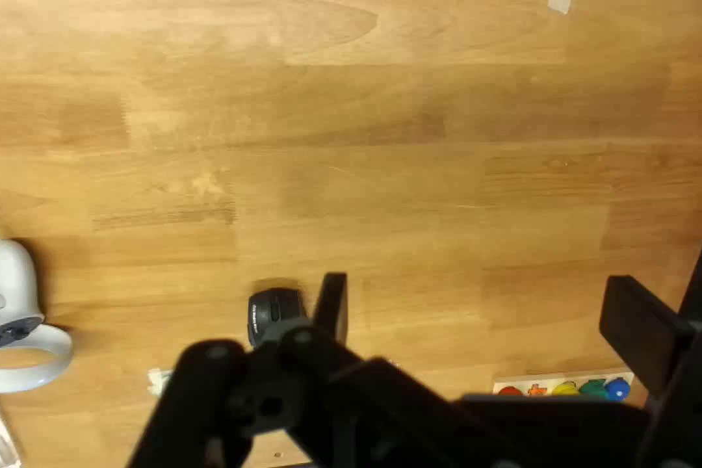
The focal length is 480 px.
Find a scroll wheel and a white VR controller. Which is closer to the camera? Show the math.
Scroll wheel: at (274, 312), depth ≈ 51.1 cm
White VR controller: at (13, 292), depth ≈ 44.6 cm
Depths: 44.6 < 51.1
Answer: white VR controller
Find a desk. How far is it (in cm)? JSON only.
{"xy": [387, 195], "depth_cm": 50.0}
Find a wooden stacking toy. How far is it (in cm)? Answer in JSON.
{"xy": [524, 383], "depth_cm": 65.2}
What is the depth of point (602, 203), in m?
0.550
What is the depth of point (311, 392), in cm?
10.4
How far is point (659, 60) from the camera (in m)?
0.482
